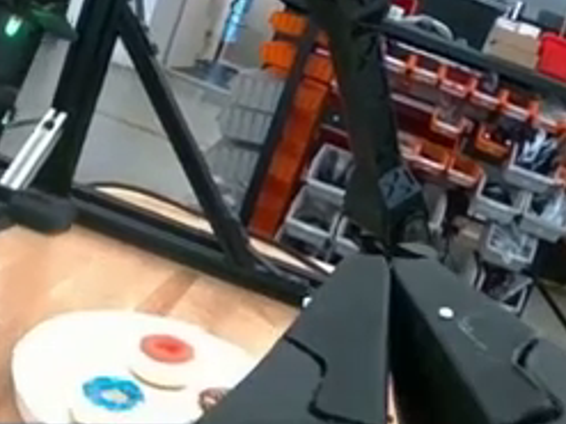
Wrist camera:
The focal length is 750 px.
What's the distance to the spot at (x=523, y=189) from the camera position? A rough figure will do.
226 cm, roughly.

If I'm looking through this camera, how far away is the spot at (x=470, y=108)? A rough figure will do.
227 cm or so.

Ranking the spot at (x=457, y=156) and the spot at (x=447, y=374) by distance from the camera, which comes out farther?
My answer is the spot at (x=457, y=156).

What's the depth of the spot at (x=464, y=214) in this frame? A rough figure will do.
I'd estimate 231 cm.

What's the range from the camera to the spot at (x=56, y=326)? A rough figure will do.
Looks like 53 cm.

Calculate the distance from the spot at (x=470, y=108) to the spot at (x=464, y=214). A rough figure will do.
Estimated: 33 cm.

